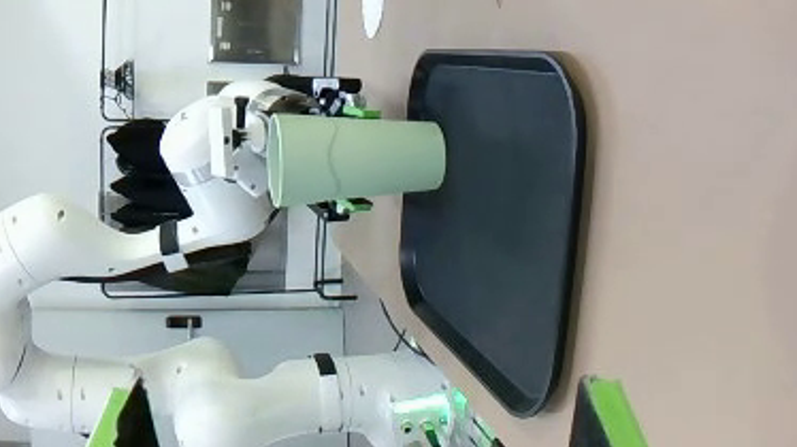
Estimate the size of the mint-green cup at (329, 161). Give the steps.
Actual size ~ 16.6 cm
Edge pixels: (267, 161), (444, 161)
Apparent size = 444 - 267 = 177 px
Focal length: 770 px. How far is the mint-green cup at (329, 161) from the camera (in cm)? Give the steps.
Depth = focal length * actual size / apparent size = 770 * 16.6 / 177 = 72.2 cm
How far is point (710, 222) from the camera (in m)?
0.362
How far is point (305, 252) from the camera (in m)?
4.626
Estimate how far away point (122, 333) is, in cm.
436.7
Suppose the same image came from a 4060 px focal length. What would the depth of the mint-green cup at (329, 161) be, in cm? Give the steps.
Depth = focal length * actual size / apparent size = 4060 * 16.6 / 177 = 380.8 cm
